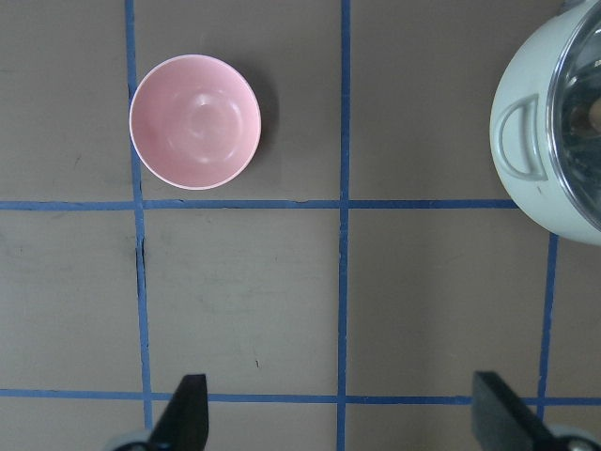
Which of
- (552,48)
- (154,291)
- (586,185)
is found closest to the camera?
(552,48)

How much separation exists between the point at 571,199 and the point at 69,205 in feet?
1.706

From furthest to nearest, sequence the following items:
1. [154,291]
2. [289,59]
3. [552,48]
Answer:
[154,291] → [289,59] → [552,48]

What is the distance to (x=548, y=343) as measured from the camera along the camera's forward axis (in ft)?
1.674

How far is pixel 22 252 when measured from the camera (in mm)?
520

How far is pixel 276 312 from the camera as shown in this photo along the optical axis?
0.518m

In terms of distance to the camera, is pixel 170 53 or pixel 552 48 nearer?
pixel 552 48

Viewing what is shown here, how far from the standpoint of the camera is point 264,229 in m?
0.506

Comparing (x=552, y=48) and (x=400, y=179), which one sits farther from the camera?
(x=400, y=179)

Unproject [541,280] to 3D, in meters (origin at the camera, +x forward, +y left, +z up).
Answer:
(0.501, -0.274, -0.064)

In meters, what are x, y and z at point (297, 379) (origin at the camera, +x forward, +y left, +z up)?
(0.527, 0.009, -0.187)

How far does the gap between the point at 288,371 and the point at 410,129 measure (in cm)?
31.9

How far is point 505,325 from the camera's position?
0.509 m

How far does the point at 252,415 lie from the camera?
0.536 metres

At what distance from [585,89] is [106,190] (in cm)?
52.3

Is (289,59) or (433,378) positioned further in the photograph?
(433,378)

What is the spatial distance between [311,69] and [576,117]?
27.5cm

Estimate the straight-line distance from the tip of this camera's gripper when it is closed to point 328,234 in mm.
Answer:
347

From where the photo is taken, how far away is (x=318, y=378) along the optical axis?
0.526 metres

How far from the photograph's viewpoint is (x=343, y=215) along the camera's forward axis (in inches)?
19.69

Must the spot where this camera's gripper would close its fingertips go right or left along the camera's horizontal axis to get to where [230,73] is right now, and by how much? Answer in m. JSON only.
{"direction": "left", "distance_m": 0.087}

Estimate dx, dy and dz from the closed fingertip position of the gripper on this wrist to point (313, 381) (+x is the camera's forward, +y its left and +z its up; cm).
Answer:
(36.6, 0.1, -13.1)

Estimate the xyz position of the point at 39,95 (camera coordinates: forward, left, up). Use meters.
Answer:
(0.495, 0.303, 0.148)

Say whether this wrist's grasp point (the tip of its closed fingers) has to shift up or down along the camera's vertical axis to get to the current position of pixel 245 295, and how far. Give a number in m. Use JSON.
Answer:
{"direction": "down", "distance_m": 0.026}

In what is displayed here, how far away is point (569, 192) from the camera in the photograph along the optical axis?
359 mm

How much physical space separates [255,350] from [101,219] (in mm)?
240

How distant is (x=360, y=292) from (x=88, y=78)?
39.6 cm
